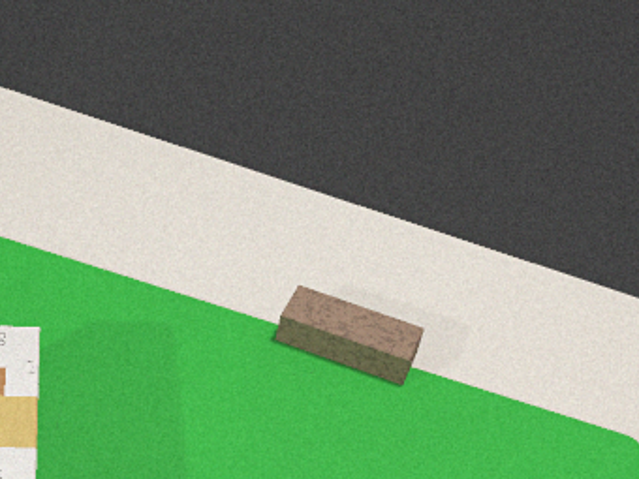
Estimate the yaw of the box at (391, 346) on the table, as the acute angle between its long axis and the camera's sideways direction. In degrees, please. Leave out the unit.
18
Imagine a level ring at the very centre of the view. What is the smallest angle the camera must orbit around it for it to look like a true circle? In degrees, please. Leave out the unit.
54
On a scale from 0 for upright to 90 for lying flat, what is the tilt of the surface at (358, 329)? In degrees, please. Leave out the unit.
89
